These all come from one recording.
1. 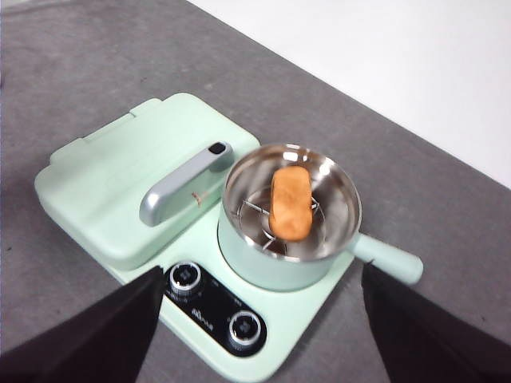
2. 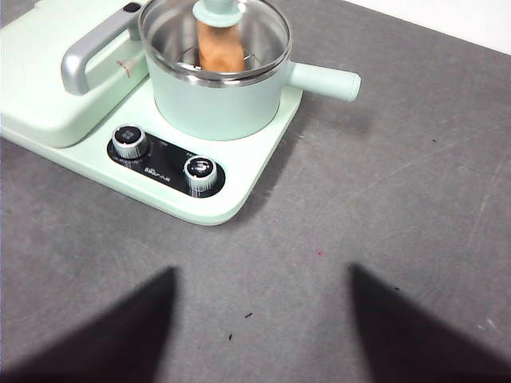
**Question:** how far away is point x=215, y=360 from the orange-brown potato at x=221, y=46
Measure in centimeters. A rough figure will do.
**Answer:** That's roughly 31 centimeters.

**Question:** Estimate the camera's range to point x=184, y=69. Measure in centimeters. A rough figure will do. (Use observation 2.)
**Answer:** 34 centimeters from the camera.

